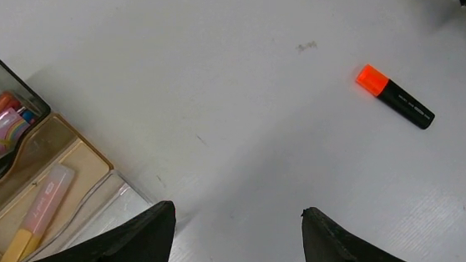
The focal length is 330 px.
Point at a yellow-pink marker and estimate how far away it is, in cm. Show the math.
Pixel: (53, 188)
Opposite edges: (27, 214), (47, 225)
Size in the image = √((47 - 27)² + (225 - 214)²) = 23 px
Actual size ≈ 2.2 cm
Depth = focal length · actual size / size in the image = 330 · 2.2 / 23 = 31.6 cm
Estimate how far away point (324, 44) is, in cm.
40.6
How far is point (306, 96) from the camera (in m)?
0.394
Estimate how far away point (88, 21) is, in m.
0.383
